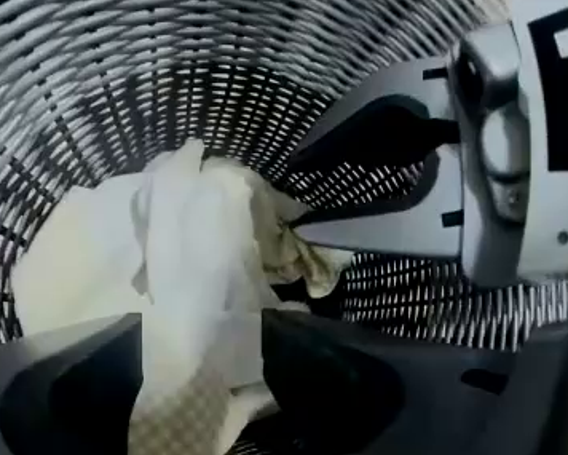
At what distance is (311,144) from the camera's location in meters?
0.158

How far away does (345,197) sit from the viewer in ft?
0.940

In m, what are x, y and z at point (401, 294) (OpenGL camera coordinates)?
(0.128, -0.072, -0.266)

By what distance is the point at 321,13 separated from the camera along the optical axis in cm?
13.7

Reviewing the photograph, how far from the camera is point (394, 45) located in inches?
6.22

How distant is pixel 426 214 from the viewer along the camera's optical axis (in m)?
0.109

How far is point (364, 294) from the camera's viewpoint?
0.997 feet

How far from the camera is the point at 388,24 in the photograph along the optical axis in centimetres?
14.5

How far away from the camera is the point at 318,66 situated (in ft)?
0.581

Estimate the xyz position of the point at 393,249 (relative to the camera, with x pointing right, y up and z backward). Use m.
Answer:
(0.053, -0.011, -0.119)

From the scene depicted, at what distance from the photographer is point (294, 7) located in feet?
0.423

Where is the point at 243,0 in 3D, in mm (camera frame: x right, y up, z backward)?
(-15, 143, -114)
